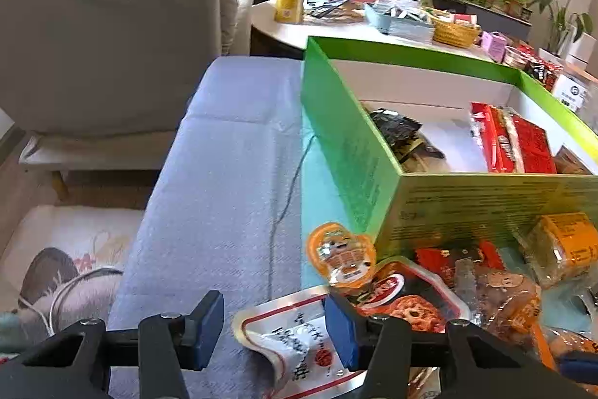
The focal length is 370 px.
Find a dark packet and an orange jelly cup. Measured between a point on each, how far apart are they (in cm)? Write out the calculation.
Dark packet: pixel (399, 127), depth ≈ 27.6 cm
Orange jelly cup: pixel (340, 252), depth ≈ 20.0 cm
Difference in the image plane ≈ 11.1 cm
Depth difference = 27.6 − 20.0 = 7.6 cm
Straight-line distance = √(difference in the image plane² + depth difference²) = √(11.1² + 7.6²) = 13.5 cm
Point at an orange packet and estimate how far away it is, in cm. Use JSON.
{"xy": [569, 239], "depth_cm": 18.7}
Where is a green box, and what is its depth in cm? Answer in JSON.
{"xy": [486, 200], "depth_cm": 18.6}
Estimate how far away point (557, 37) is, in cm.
208.1
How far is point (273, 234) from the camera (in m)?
0.226
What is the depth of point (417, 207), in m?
0.183
